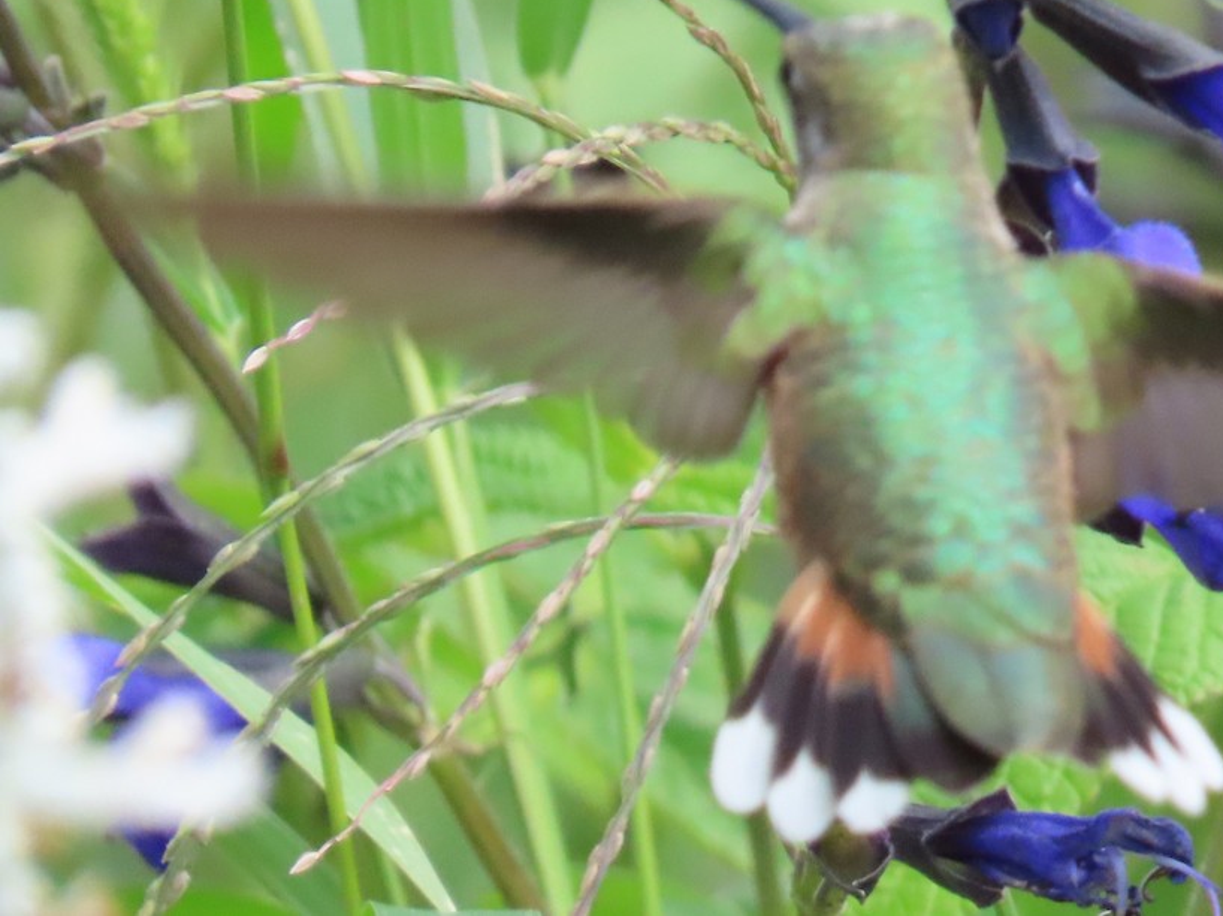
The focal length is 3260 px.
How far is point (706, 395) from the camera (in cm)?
23.7
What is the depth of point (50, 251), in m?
0.385
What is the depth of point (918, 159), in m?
0.245
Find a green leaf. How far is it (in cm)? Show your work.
Position in the image: (281, 731)
Edge pixels: (45, 534), (450, 900)
Apparent span = sqrt((450 - 45)^2 + (900 - 534)^2) = 546 px
True span: about 4.2 cm
Depth = focal length * true span / apparent span = 3260 * 4.2 / 546 = 25.1 cm
